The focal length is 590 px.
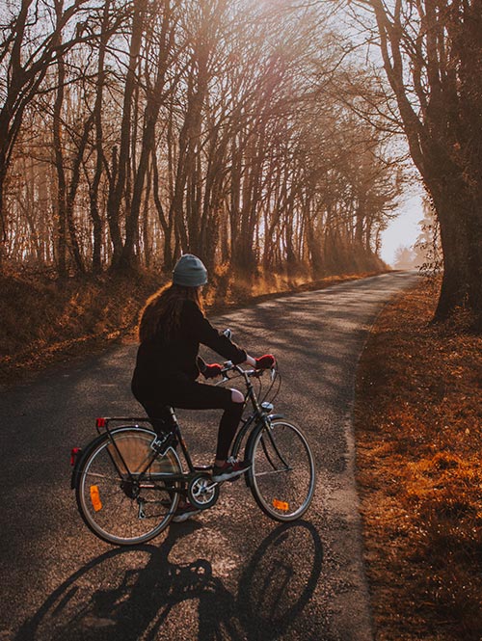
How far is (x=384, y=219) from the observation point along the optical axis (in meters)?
55.6

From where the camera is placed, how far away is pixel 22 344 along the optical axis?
1197 cm

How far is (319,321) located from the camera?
17234 millimetres

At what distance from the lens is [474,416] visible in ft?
27.2

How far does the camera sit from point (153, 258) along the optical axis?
35.7 metres

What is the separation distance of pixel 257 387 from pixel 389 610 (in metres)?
6.22

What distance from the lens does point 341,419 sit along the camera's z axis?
8023 millimetres

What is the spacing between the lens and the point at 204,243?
26.8 metres

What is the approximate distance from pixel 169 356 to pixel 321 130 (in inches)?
1165

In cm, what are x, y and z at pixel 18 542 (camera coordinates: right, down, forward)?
(-160, 160, 425)

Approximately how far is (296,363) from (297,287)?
69.0 feet

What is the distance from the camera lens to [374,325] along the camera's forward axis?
16828 mm

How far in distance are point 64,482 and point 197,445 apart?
1665 mm

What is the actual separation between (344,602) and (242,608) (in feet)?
2.14

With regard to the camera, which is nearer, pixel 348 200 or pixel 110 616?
pixel 110 616

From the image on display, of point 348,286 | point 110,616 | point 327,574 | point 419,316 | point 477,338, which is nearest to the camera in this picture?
point 110,616

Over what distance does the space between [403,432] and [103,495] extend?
4.50 metres

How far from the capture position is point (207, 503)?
465 centimetres

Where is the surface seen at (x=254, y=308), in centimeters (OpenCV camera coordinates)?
(44, -39, 1986)

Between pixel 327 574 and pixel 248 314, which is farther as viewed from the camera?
pixel 248 314

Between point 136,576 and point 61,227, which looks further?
point 61,227

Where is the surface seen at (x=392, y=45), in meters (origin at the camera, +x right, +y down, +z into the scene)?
(3.99, -7.22, 15.48)

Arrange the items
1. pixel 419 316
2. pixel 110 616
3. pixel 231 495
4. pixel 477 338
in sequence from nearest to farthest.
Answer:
pixel 110 616 < pixel 231 495 < pixel 477 338 < pixel 419 316
